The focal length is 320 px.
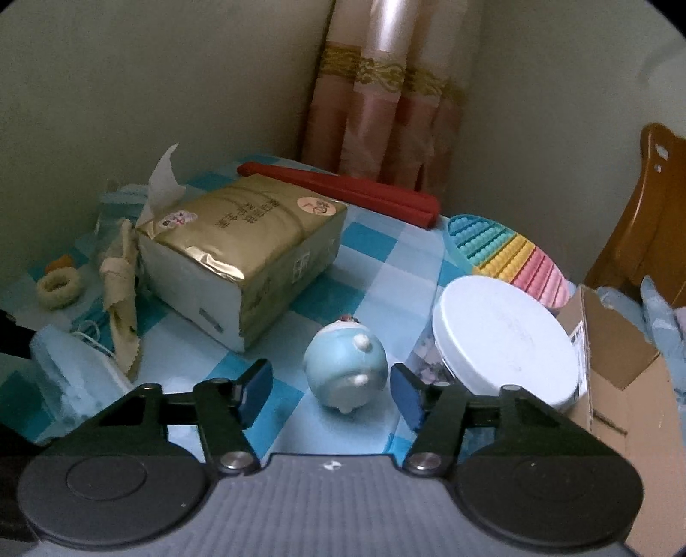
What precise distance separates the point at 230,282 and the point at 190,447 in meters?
0.090

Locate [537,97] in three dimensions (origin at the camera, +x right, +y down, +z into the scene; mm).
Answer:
(657, -634, 723)

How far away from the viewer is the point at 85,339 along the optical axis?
16.8 centimetres

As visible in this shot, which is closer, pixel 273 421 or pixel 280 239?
pixel 273 421

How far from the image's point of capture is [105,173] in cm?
25.1

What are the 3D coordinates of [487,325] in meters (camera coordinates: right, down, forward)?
(0.082, 0.016, 0.156)

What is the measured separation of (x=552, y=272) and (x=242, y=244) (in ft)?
1.366

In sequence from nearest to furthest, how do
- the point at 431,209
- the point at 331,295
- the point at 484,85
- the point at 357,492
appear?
the point at 357,492 < the point at 331,295 < the point at 431,209 < the point at 484,85

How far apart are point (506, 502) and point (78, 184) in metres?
0.362

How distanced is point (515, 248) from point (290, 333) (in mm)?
352

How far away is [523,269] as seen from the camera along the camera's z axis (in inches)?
14.17

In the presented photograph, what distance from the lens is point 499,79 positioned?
0.745m

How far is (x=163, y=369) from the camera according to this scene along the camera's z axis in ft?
0.567

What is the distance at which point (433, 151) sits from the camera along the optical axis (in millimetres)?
712

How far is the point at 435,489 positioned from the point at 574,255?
4.105ft

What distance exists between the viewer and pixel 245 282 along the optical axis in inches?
6.36

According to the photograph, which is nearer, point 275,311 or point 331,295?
point 275,311

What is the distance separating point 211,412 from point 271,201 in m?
0.182

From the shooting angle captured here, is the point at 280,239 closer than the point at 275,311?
Yes

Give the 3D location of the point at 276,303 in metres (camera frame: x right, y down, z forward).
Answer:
(-0.037, 0.006, 0.207)

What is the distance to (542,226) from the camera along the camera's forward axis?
94.2 centimetres

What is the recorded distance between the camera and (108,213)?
0.245 m

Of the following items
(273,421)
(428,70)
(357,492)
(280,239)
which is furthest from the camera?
(428,70)
